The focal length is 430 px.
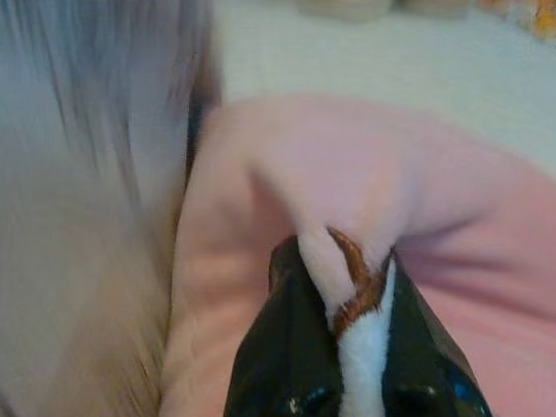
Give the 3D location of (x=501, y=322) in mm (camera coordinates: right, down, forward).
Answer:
(64, 33, 117)

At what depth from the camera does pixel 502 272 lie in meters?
0.12

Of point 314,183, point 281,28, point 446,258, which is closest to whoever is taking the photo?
point 314,183

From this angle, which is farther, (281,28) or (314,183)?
(281,28)

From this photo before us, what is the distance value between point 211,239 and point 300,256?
0.08m

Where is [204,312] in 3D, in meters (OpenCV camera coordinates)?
(-0.025, 0.035, 0.143)

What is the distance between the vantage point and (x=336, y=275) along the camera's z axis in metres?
0.07

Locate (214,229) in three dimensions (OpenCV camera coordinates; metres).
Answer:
(-0.021, 0.007, 0.143)

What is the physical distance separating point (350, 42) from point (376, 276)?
2.746 ft

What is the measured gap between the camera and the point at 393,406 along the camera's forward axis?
0.193ft

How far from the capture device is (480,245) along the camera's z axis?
4.76 inches

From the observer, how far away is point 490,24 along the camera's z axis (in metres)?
0.91

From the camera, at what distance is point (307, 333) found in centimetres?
6.4

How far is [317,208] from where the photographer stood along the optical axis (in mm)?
78

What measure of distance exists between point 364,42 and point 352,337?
85.4 cm

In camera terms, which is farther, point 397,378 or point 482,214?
point 482,214

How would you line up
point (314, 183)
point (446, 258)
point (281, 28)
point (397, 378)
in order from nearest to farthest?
point (397, 378), point (314, 183), point (446, 258), point (281, 28)

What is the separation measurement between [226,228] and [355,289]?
0.244ft

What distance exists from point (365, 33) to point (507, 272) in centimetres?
82.9

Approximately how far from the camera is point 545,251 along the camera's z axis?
0.13m

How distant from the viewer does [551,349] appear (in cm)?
11.4

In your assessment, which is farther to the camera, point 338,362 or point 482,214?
point 482,214

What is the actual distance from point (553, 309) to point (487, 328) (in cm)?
2.5
